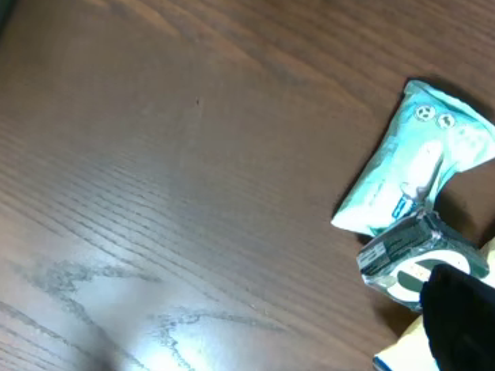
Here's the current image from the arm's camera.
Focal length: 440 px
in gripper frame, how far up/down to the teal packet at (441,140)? Down by 67mm
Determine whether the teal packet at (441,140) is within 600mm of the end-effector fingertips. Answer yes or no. Yes
